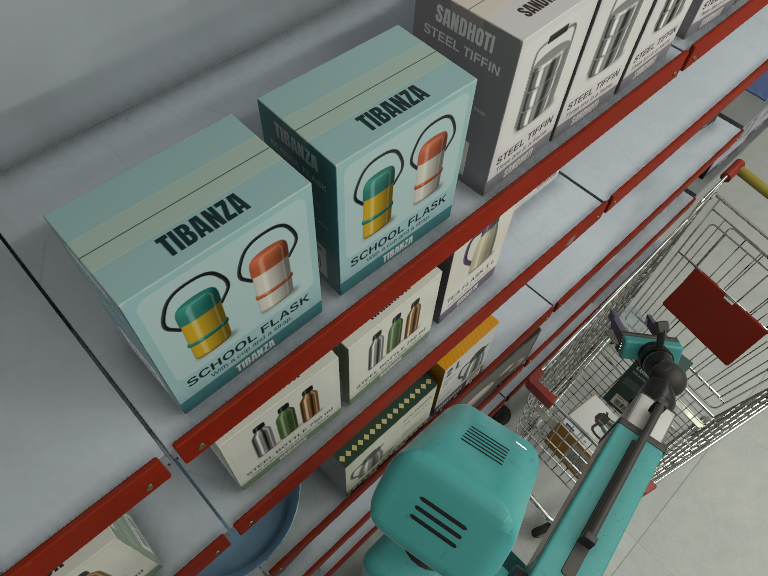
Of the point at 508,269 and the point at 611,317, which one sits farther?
the point at 611,317

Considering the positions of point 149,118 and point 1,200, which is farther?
point 149,118

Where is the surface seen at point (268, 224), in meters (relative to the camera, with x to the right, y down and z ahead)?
(-0.100, -0.055, 0.530)

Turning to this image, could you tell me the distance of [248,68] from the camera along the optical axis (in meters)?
0.957

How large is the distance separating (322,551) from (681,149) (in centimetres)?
172.8

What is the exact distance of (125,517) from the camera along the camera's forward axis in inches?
34.46

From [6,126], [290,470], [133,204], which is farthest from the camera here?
[290,470]

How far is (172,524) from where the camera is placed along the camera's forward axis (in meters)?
0.928

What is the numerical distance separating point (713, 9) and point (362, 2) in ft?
1.973

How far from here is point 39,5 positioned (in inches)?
28.35

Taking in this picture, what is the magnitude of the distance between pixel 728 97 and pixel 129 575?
1.636m

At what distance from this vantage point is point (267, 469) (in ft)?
3.179

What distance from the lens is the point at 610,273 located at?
2218 millimetres

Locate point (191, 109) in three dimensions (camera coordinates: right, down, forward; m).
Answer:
(-0.285, -0.264, 0.901)

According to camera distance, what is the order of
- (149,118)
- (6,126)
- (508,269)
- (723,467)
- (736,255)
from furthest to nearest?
(736,255)
(723,467)
(508,269)
(149,118)
(6,126)

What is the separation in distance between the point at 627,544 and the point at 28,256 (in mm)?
2100

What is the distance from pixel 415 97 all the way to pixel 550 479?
6.391ft

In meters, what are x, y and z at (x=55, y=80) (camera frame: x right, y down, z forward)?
(-0.427, -0.270, 0.791)

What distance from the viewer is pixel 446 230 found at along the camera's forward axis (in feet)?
2.607

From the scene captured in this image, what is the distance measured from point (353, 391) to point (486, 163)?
1.444 ft

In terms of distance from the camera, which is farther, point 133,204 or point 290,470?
point 290,470

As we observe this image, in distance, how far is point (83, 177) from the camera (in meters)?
0.820

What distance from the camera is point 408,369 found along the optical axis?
108.6 centimetres
